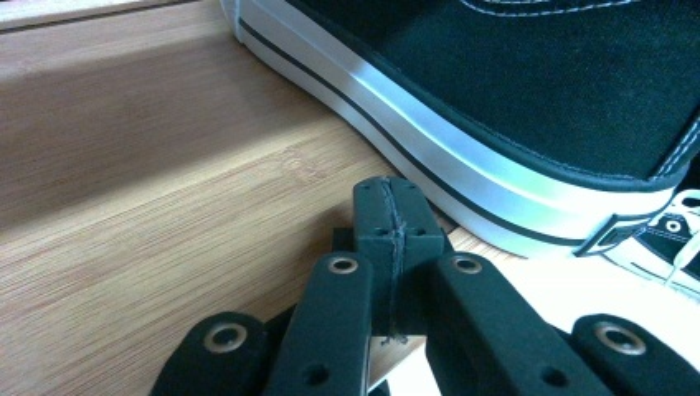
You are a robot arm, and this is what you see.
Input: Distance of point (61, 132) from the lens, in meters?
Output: ~0.129 meters.
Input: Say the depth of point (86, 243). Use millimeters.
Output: ~103 millimeters.
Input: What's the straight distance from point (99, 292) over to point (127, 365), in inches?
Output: ~0.9 inches.
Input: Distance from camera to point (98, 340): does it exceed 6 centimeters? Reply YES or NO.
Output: YES.
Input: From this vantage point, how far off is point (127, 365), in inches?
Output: ~3.4 inches.
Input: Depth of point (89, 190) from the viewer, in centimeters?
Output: ~11.5 centimeters.
